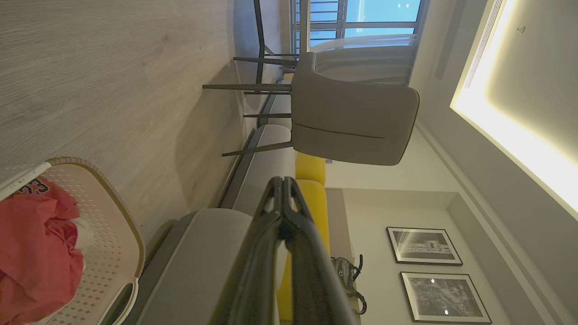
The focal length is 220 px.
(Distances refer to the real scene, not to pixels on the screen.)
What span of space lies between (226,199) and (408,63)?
345.4 centimetres

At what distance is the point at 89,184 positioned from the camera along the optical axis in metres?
0.365

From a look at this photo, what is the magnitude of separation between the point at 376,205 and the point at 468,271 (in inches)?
39.96

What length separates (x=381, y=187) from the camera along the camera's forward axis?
254.2 centimetres

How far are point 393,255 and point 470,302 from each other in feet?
2.191

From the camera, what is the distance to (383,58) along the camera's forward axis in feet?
10.502

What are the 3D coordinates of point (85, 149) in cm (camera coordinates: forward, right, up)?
(47.0, -44.5, 1.0)

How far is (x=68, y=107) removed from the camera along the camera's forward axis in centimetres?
43.3

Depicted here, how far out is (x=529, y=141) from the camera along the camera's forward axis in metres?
1.826

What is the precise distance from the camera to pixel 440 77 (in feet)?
10.157

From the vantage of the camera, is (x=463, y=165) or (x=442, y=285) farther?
(x=463, y=165)

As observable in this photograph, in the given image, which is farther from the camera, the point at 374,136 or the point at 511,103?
the point at 511,103

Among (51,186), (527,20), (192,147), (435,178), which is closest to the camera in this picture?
(51,186)

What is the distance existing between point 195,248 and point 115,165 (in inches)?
11.97

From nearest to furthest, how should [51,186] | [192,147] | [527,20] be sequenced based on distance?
[51,186], [192,147], [527,20]

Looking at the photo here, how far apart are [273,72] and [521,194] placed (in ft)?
8.418

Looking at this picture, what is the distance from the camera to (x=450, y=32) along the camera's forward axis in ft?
9.515

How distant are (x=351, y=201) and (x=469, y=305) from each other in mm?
1369

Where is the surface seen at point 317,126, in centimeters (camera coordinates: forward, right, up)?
(101.9, 14.0, 12.7)

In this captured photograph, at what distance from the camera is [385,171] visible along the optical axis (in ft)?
9.004

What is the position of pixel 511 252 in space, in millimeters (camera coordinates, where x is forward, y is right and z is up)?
(1777, 1928, -850)

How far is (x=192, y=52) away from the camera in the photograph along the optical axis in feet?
2.907

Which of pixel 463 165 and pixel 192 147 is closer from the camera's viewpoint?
pixel 192 147
